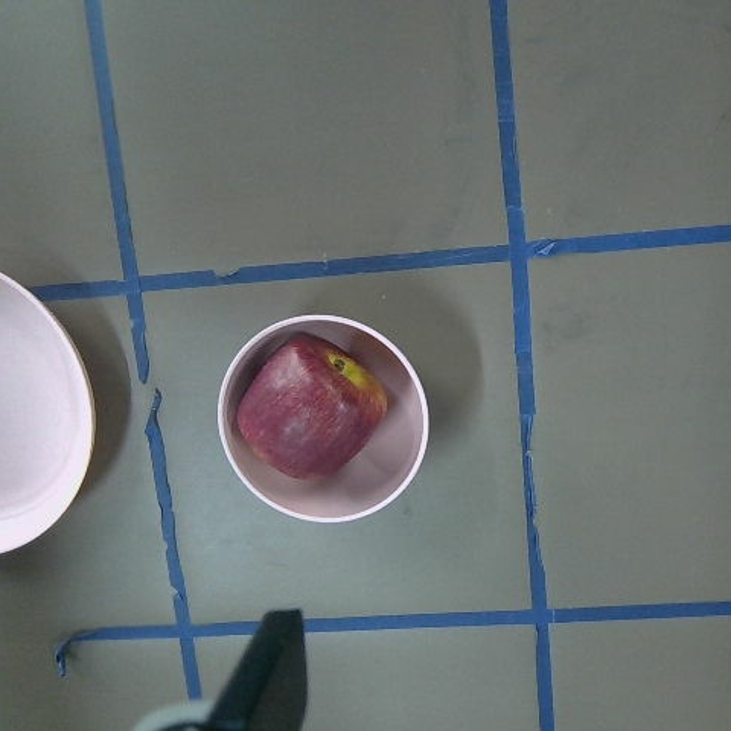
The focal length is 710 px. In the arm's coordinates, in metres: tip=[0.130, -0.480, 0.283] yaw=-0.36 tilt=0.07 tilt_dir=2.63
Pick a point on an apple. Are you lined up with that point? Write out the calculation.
Apple: pixel (312, 407)
Going straight down, the gripper lands at: (516, 416)
Gap right in the picture: about -0.108 m
Gap up in the picture: about 0.018 m
Picture right, in the arm's axes = (cos(yaw), sin(yaw)) = (cos(-0.36), sin(-0.36)) = (0.936, -0.352)
Picture up, in the arm's axes = (-sin(yaw), cos(yaw)) = (0.352, 0.936)
Move = gap right * picture right + gap up * picture up = -0.108 * (0.936, -0.352) + 0.018 * (0.352, 0.936) = (-0.095, 0.055) m
Goal = tip + move = (0.130, -0.480) + (-0.095, 0.055) = (0.035, -0.425) m
Distance to move = sqrt((-0.095)^2 + 0.055^2) = 0.110 m
Lined up (within 0.02 m)? 0.110 >= 0.02, so no
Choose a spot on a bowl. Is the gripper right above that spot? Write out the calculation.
Bowl: pixel (31, 395)
Going straight down, the gripper lands at: (516, 416)
Gap right in the picture: about -0.314 m
Gap up in the picture: about 0.019 m
Picture right, in the arm's axes = (cos(yaw), sin(yaw)) = (cos(-0.36), sin(-0.36)) = (0.936, -0.352)
Picture up, in the arm's axes = (-sin(yaw), cos(yaw)) = (0.352, 0.936)
Move = gap right * picture right + gap up * picture up = -0.314 * (0.936, -0.352) + 0.019 * (0.352, 0.936) = (-0.287, 0.128) m
Goal = tip + move = (0.130, -0.480) + (-0.287, 0.128) = (-0.157, -0.352) m
Distance to move = sqrt((-0.287)^2 + 0.128^2) = 0.314 m
Lined up (within 0.02 m)? 0.314 >= 0.02, so no
